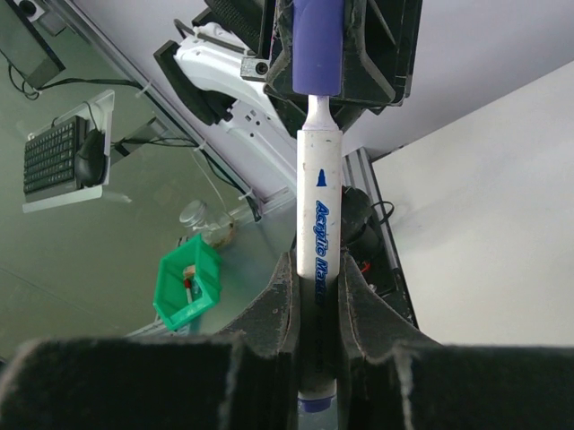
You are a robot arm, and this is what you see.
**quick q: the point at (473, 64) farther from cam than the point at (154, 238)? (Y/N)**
N

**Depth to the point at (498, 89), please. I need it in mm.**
approximately 784 mm

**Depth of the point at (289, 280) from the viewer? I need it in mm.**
approximately 109 mm

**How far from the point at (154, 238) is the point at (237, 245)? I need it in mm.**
approximately 375 mm

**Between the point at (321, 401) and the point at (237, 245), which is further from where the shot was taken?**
the point at (237, 245)

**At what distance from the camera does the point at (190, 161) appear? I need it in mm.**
approximately 956 mm

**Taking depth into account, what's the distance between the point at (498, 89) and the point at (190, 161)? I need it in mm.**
approximately 717 mm

